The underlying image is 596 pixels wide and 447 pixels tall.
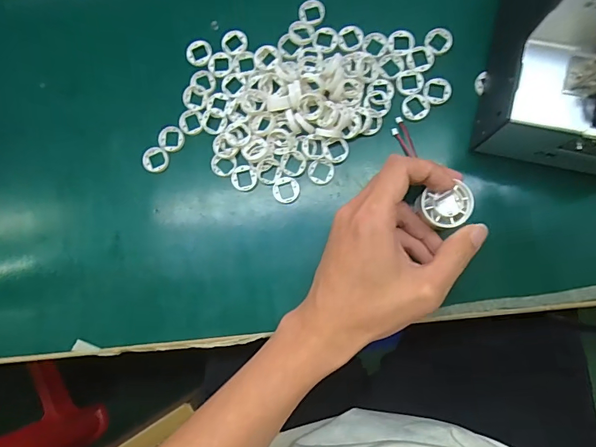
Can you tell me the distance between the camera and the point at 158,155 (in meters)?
0.37

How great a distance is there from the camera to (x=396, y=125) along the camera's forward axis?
357mm

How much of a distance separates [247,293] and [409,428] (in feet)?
0.68

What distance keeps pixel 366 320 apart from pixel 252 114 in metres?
0.20

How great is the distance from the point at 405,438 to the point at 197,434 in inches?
7.79

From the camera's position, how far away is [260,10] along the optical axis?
1.242 ft

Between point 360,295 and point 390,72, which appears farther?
point 390,72

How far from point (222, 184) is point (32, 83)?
209 millimetres

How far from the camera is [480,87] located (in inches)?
13.80

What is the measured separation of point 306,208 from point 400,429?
231 millimetres

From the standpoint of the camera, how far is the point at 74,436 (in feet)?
3.13

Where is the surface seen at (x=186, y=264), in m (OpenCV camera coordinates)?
(-0.095, 0.035, 0.365)

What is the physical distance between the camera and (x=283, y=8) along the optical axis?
0.38 meters

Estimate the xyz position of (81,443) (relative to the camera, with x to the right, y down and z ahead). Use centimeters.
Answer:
(-49.4, 50.3, 97.1)

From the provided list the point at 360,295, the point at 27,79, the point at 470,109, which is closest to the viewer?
the point at 360,295

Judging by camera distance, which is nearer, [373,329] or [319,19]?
[373,329]

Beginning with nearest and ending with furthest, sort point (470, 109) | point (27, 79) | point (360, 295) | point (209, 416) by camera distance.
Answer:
1. point (360, 295)
2. point (209, 416)
3. point (470, 109)
4. point (27, 79)

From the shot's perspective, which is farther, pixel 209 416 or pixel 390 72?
pixel 390 72

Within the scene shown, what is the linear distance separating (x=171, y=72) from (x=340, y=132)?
0.16m

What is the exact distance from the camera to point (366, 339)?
297 mm

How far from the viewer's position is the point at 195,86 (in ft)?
1.23

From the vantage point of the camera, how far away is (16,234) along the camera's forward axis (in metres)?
0.38

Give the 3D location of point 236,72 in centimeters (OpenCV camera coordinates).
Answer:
(-5.4, -13.3, 37.4)
